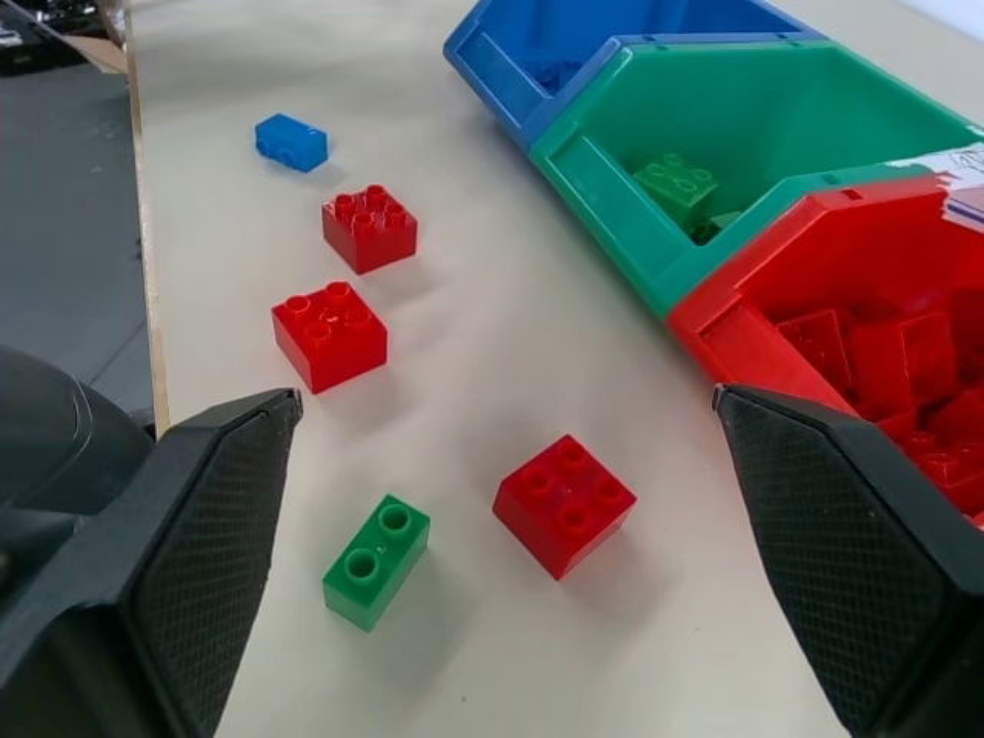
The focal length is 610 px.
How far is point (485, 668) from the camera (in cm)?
17.2
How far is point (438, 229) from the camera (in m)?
0.303
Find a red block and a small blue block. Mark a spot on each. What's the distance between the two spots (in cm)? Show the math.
Red block: at (561, 503), depth: about 18.1 cm
Small blue block: at (288, 142), depth: about 30.7 cm
Difference in the image plane: about 19.8 cm
Depth difference = 30.7 - 18.1 = 12.6 cm
Straight-line distance = sqrt(difference in the image plane^2 + depth difference^2) = sqrt(19.8^2 + 12.6^2) = 23.5 cm
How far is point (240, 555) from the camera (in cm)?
7.5
